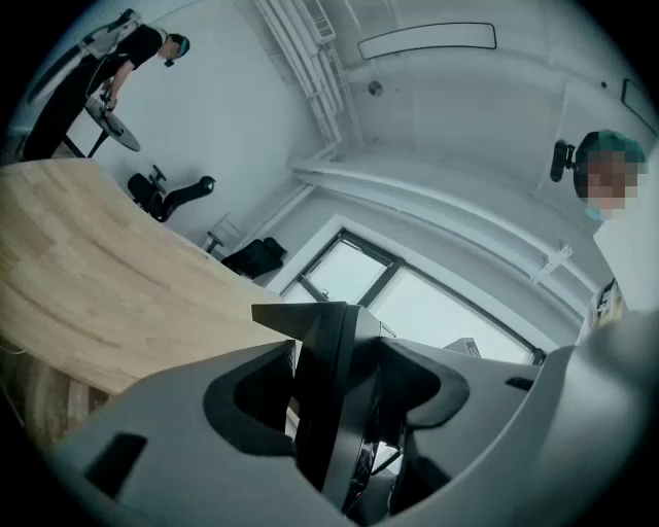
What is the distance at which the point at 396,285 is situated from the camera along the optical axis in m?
1.585

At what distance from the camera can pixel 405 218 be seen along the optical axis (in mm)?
1496

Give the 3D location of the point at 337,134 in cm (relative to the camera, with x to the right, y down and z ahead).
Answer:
(4.9, -196.2, 195.9)

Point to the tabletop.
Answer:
(93, 277)

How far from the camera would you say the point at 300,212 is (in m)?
2.308

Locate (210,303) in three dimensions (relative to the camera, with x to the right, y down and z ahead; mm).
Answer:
(-426, 136, 449)

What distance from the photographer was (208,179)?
56.38 inches

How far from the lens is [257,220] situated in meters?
2.363

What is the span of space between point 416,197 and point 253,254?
1811 millimetres

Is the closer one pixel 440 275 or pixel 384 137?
pixel 440 275

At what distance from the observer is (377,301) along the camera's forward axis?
154.3 cm

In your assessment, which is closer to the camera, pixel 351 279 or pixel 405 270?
pixel 405 270

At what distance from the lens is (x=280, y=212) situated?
2091 mm

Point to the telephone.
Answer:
[327, 381]

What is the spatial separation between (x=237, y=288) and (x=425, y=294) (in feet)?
5.226

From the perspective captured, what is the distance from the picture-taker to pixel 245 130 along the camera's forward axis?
1545 millimetres

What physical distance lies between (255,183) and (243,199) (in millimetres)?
299

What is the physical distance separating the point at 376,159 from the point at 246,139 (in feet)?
6.192

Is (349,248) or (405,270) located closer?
(405,270)
